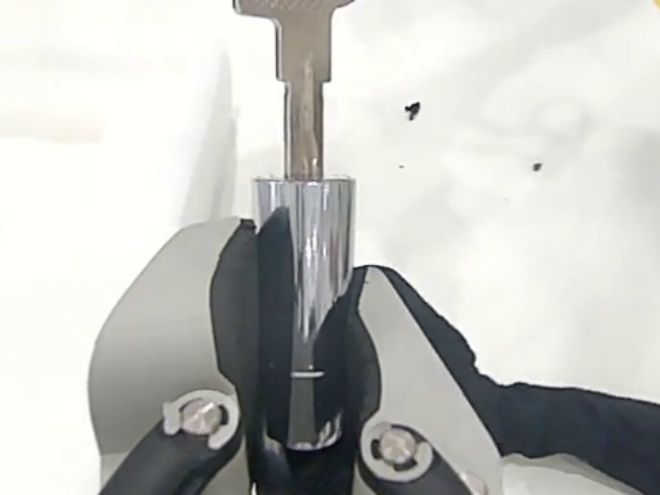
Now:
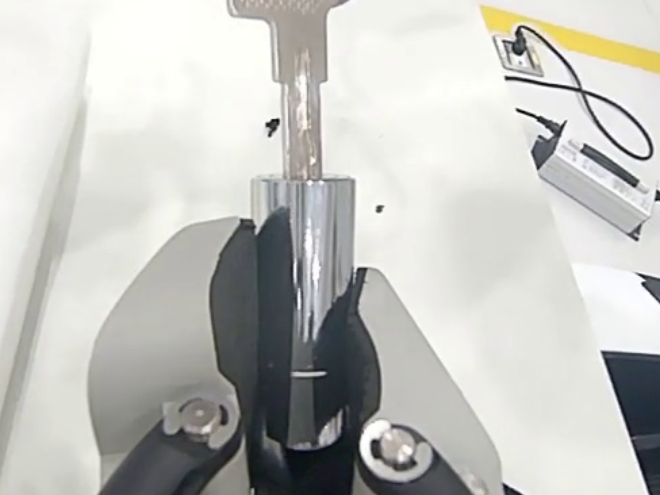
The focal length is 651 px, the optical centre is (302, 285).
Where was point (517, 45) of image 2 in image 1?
out of view
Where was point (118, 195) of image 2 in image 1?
hidden
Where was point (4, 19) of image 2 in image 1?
[155, 59]
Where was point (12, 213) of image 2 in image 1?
[169, 205]
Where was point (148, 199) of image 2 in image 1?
hidden
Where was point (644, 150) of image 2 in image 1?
out of view
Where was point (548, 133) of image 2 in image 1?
out of view
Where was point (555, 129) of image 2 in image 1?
out of view
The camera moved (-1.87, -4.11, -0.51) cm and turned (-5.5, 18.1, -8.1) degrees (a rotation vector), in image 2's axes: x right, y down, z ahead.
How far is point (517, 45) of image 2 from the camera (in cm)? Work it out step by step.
In image 1: out of view, so can't triangulate
Estimated depth ≈ 168.7 cm
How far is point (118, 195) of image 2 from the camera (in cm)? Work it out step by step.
In image 1: hidden, so can't triangulate
Estimated depth ≈ 29.5 cm
